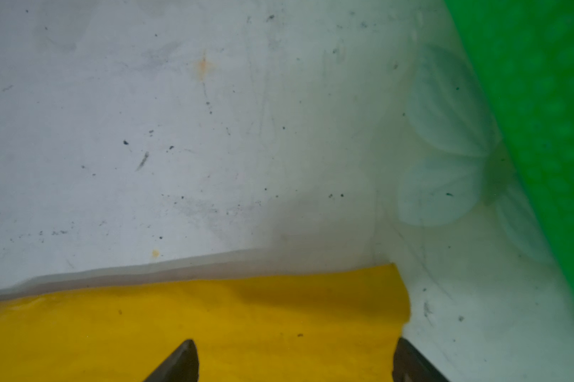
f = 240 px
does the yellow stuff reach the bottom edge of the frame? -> Yes, it runs off the bottom edge.
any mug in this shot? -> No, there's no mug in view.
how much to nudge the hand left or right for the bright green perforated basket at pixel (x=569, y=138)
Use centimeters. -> 8.9 cm to the right or so.
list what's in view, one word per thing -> Surface, sheet, flower, plastic, gripper
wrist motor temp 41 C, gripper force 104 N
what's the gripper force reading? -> 104 N
